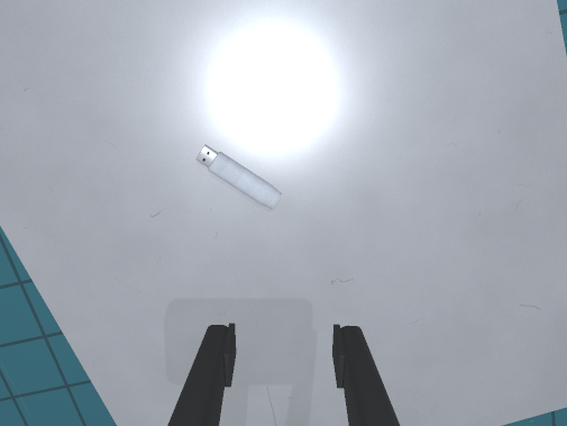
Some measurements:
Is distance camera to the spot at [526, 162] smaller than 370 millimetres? yes
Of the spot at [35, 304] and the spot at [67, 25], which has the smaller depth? the spot at [67, 25]
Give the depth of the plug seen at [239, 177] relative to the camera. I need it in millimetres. 191 millimetres
